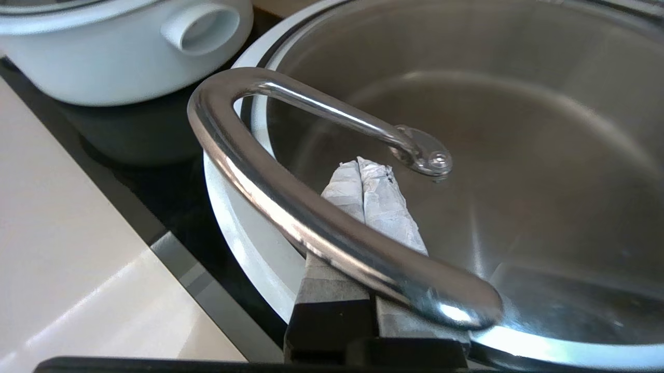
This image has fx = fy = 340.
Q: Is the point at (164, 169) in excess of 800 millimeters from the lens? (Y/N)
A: N
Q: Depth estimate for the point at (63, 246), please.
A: 309 millimeters
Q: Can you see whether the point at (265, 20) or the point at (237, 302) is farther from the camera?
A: the point at (265, 20)
